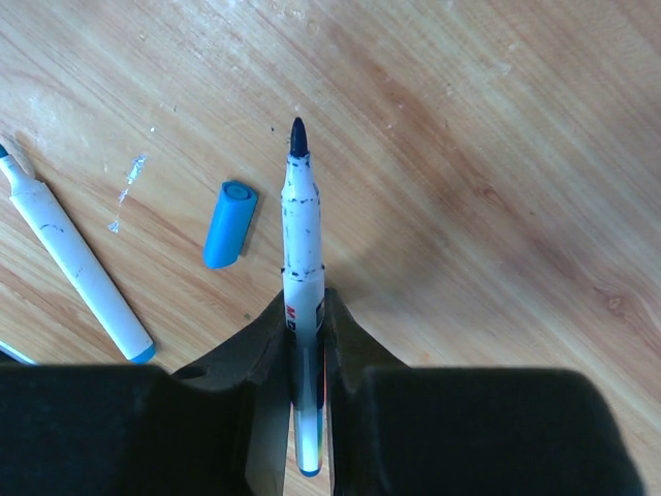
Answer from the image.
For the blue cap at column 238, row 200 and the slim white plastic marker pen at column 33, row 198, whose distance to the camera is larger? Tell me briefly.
Farther: the slim white plastic marker pen
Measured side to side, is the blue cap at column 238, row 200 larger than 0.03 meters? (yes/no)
No
